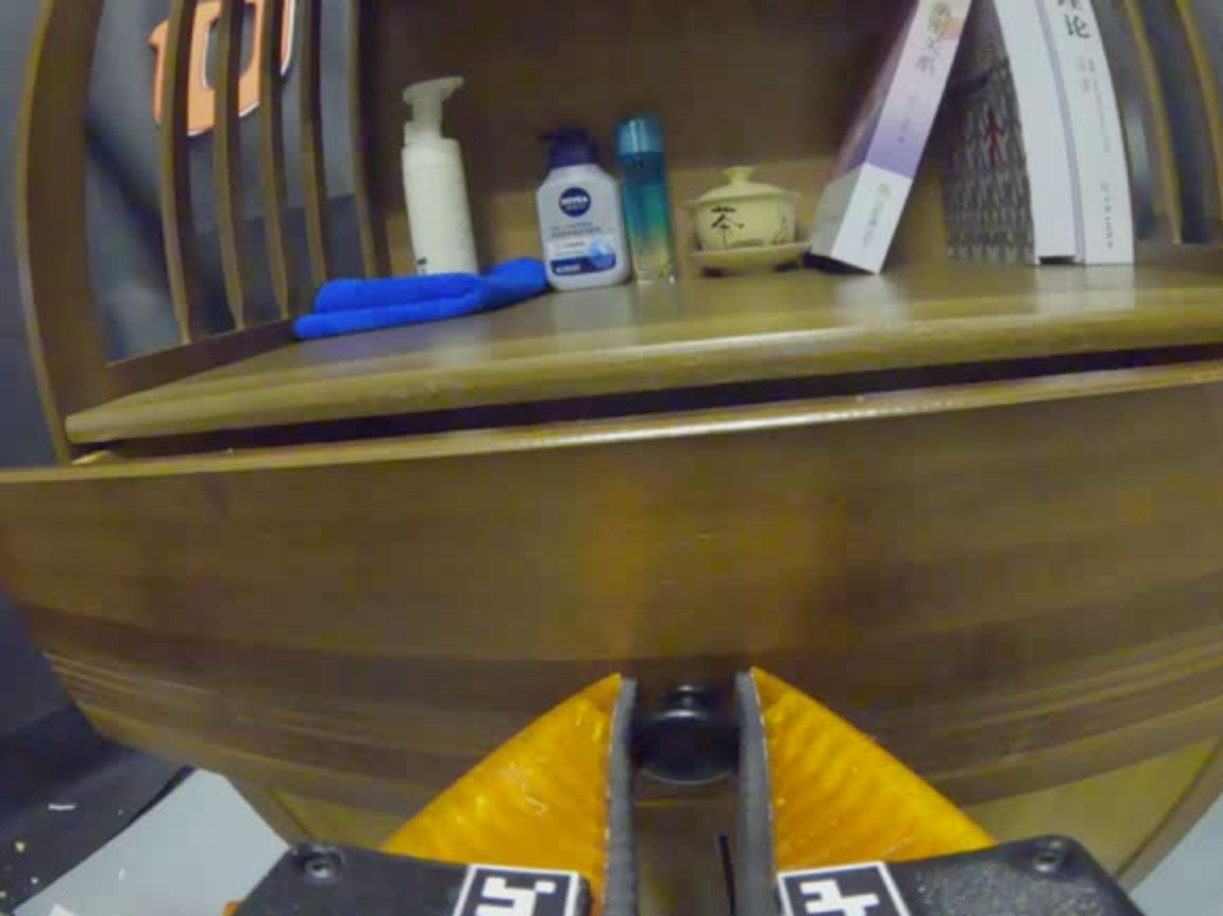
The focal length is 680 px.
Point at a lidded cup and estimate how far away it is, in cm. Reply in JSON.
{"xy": [743, 216], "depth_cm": 43.0}
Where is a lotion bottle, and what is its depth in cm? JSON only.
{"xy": [578, 212], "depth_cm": 47.1}
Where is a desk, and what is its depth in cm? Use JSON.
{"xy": [807, 335], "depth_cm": 17.7}
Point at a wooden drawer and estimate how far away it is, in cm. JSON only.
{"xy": [722, 574], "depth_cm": 13.5}
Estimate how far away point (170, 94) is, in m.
0.25
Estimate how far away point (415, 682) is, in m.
0.15
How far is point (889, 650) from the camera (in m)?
0.14
